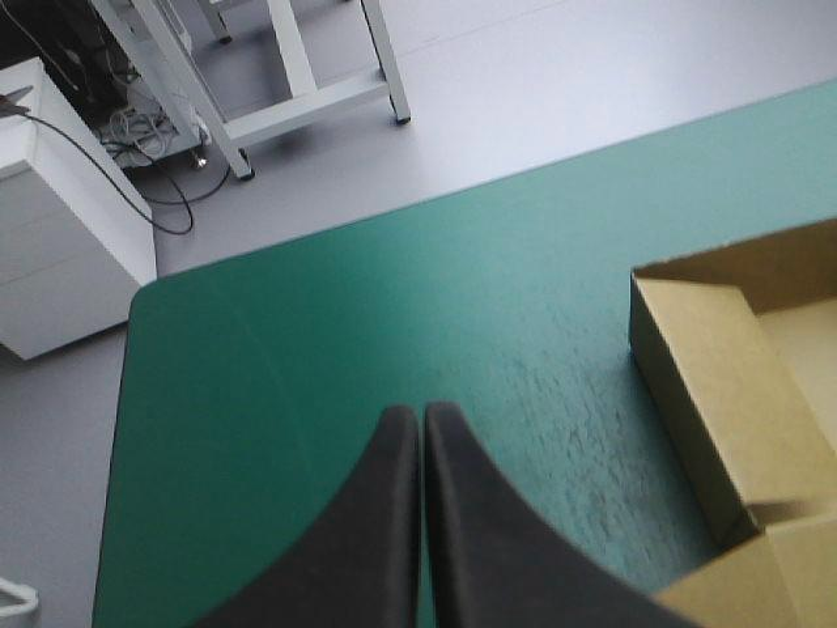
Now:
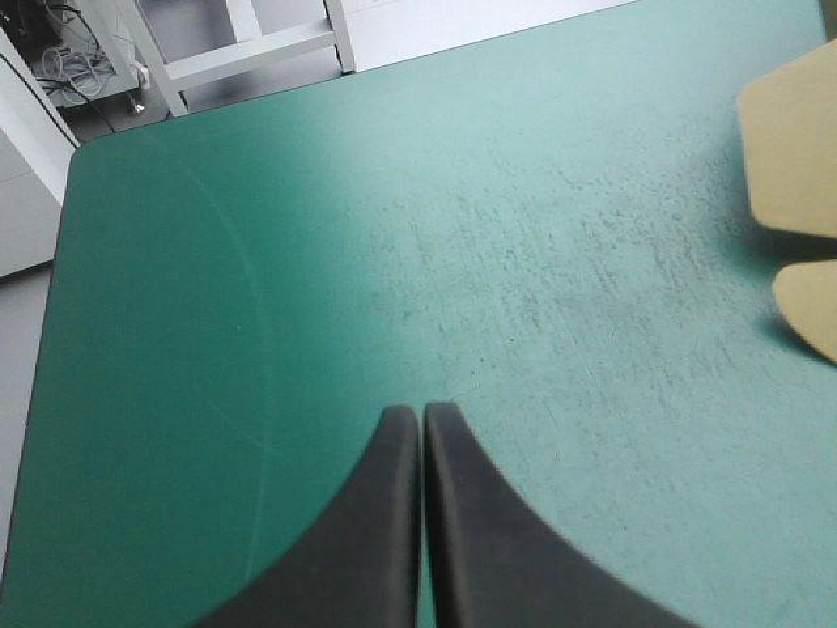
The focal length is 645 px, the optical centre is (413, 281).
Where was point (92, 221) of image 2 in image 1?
[153, 379]
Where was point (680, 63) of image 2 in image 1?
[754, 197]
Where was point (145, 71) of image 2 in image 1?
[206, 128]
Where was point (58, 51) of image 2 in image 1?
[123, 113]
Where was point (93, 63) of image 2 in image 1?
[157, 123]
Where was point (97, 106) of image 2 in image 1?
[162, 165]
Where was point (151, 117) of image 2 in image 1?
[212, 172]
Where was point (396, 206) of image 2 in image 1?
[453, 370]
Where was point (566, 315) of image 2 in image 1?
[639, 522]
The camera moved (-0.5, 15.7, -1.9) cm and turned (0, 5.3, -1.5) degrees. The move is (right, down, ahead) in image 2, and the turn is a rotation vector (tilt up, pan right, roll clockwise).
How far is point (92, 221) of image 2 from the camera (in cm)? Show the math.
In image 1: (153, 379)
Lens distortion: small
Corrected for the turn = (153, 379) rotated by (0, -5.3, 1.5) degrees = (78, 375)
Parallax in y = 375 - 221 = 154 px
Pixels from centre = 375 - 281 = 94 px
Depth = (focal length * move down - pixels from centre * move ahead) / parallax = (645 * 15.7 - 94 * (-1.9)) / 154 = (10126.5 - (-178.6)) / 154 = 10305.1 / 154 = 66.9 cm
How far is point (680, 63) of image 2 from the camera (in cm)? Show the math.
In image 1: (754, 197)
Lens distortion: small
Corrected for the turn = (754, 197) rotated by (0, -5.3, 1.5) degrees = (683, 208)
Parallax in y = 208 - 63 = 145 px
Pixels from centre = 208 - 281 = -73 px
Depth = (focal length * move down - pixels from centre * move ahead) / parallax = (645 * 15.7 - (-73) * (-1.9)) / 145 = (10126.5 - 138.7) / 145 = 9987.8 / 145 = 68.9 cm
